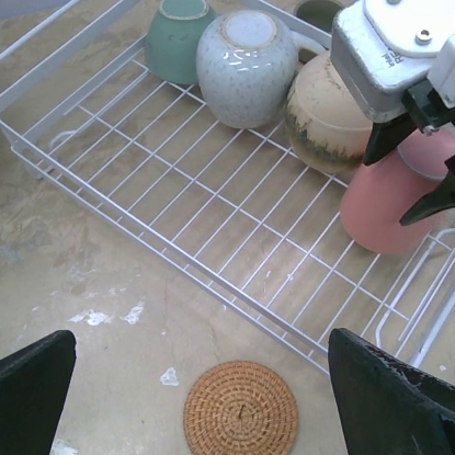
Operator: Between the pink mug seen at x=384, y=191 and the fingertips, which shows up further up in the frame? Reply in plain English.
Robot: The pink mug seen at x=384, y=191 is further up in the frame.
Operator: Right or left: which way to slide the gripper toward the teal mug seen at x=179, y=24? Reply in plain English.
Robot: Measured against the claw, the teal mug seen at x=179, y=24 lies left.
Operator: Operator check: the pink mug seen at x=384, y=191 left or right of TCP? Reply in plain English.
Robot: In this image, the pink mug seen at x=384, y=191 sits on the gripper's right.
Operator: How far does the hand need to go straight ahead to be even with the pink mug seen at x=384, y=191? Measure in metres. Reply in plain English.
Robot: The axial distance from the jaws to the pink mug seen at x=384, y=191 is 0.184 metres.
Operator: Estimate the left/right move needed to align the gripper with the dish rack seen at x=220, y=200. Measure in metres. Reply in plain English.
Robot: The sideways correction needed to align the end effector with the dish rack is 0.006 metres to the right.
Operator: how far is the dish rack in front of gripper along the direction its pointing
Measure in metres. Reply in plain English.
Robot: The gripper's remaining advance to be level with the dish rack is 0.280 metres.
